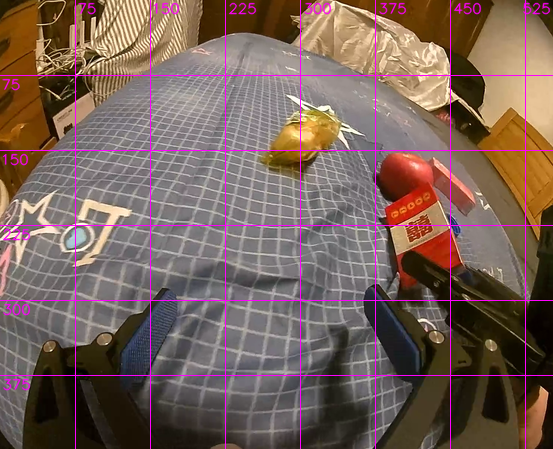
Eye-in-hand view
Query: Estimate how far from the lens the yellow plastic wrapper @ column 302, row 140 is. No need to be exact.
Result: ~21 centimetres
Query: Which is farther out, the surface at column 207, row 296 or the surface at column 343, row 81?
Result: the surface at column 343, row 81
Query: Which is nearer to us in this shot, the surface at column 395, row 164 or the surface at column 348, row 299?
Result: the surface at column 348, row 299
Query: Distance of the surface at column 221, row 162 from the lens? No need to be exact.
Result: ~19 centimetres
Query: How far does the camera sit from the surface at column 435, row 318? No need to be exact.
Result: ~16 centimetres
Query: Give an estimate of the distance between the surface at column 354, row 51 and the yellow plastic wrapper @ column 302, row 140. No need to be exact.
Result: ~140 centimetres
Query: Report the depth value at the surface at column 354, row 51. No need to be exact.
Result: ~107 centimetres
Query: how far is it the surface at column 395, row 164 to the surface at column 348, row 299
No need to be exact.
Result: ~19 centimetres
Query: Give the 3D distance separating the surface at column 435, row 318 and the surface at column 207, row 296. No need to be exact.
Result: ~20 centimetres
